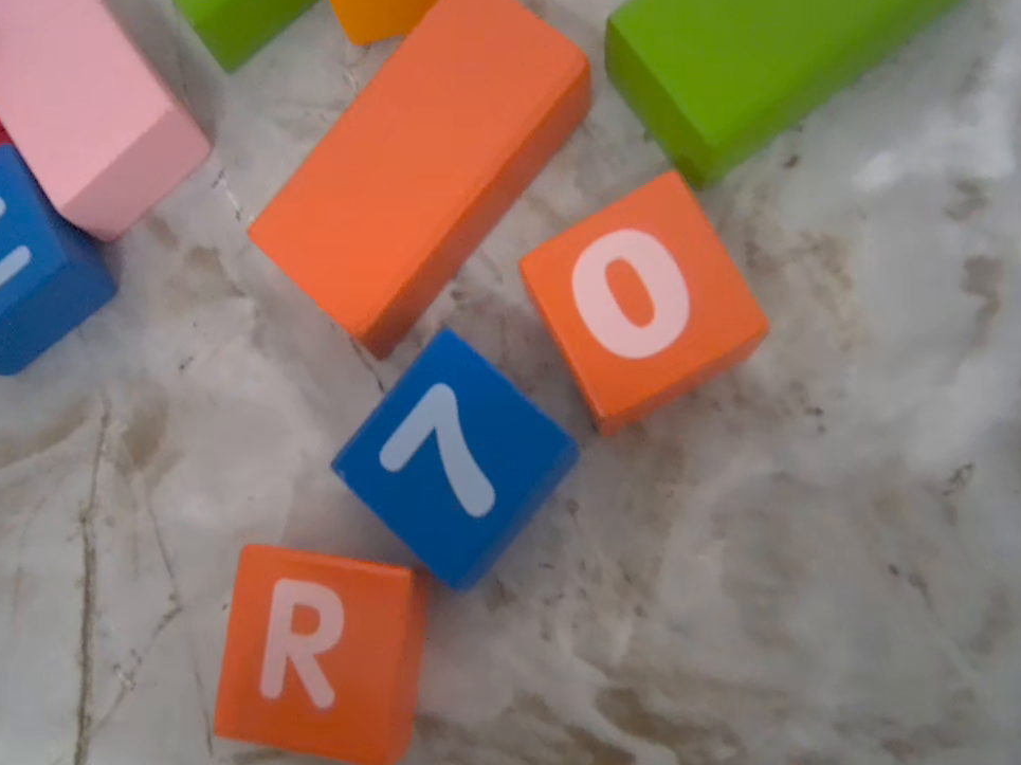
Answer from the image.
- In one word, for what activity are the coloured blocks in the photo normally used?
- Play
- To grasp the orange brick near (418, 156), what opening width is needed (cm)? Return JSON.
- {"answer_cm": 3.2}
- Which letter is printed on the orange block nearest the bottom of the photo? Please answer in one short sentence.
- The letter R is printed on it.
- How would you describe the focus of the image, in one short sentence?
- The image is slightly soft, but the characters on the blocks remain legible.
